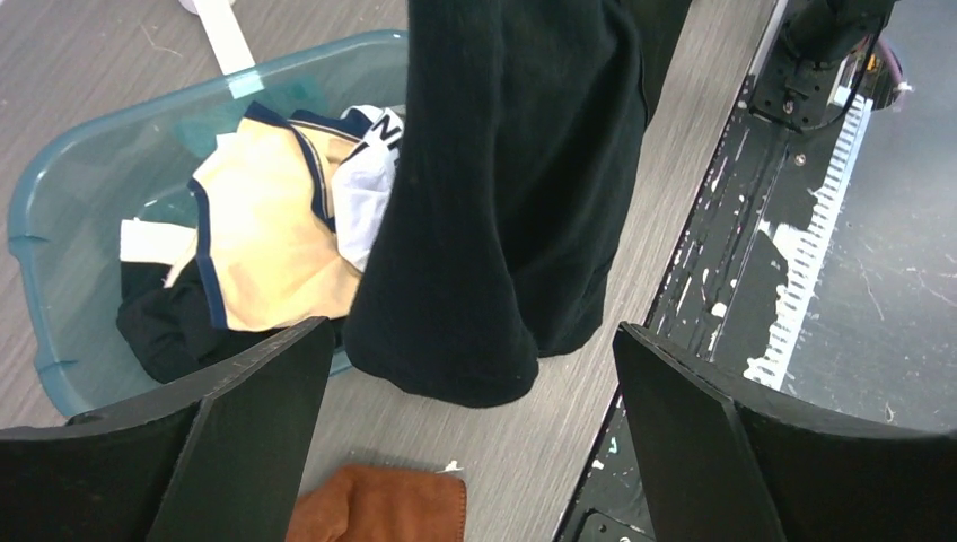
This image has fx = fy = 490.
Prompt: If you stood in front of the camera looking at it, would the teal bin at 107,175 be on your right?
Response: Yes.

Prompt: If only the left half of the picture were kept, would the part of the teal bin at 107,175 be cropped out?
Response: No.

